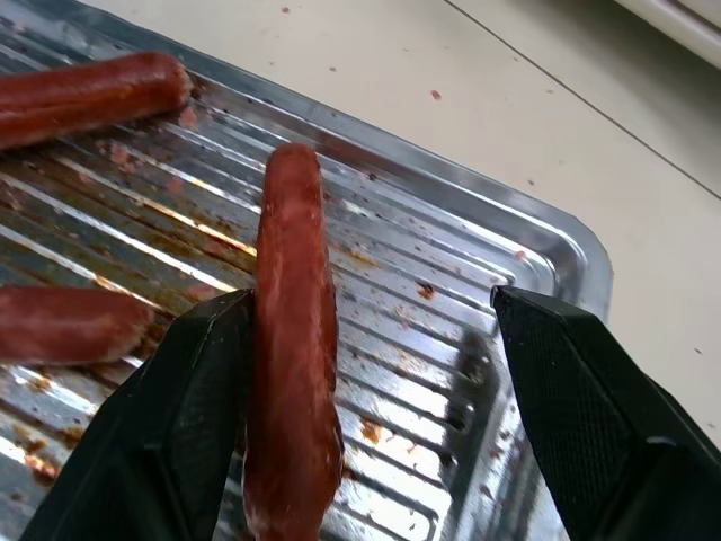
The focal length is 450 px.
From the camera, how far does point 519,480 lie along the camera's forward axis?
91 mm

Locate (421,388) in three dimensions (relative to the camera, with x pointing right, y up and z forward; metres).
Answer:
(0.016, -0.027, 0.102)

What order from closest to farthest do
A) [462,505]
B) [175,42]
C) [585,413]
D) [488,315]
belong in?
[585,413]
[462,505]
[488,315]
[175,42]

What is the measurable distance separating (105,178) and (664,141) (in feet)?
0.625

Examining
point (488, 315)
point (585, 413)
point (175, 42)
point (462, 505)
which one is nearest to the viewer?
point (585, 413)

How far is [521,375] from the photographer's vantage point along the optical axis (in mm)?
92

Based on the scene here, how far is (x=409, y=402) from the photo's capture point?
10.0 cm

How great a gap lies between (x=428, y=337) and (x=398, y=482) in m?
0.034

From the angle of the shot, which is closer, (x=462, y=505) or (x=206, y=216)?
(x=462, y=505)

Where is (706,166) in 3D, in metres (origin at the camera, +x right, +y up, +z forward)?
(0.130, 0.038, 0.161)

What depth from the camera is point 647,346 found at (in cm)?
11.8

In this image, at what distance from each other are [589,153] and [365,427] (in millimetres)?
126

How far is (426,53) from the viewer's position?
17.7 cm

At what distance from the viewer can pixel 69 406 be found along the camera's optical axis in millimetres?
92

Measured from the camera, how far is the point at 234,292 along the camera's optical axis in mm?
100

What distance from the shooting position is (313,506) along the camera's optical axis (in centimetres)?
7.7

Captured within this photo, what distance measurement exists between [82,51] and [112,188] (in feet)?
0.178

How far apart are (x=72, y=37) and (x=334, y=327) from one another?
0.126 m

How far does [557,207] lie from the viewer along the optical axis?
0.140 metres

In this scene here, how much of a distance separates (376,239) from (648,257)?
8.4cm

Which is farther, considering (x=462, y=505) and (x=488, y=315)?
(x=488, y=315)

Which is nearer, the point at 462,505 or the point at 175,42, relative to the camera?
the point at 462,505

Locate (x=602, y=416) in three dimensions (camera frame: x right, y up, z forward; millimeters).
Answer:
(35, -20, 61)
